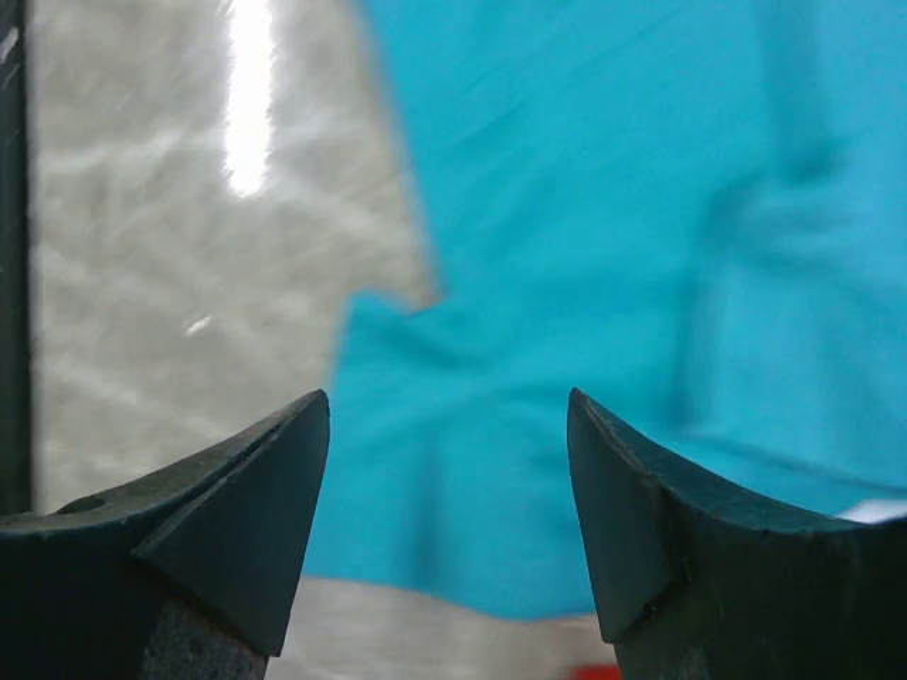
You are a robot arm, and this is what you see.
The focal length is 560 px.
Q1. Would the teal cloth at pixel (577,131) remain out ahead of the end effector after it moves 0.31 metres forward? Write 1 for yes and 0 for no.
A1. 0

Q2. Tell me the sideways distance I'd have to cover to line up with the teal cloth. In metres, please. No need to be exact.
A2. Something like 0.06 metres to the right.

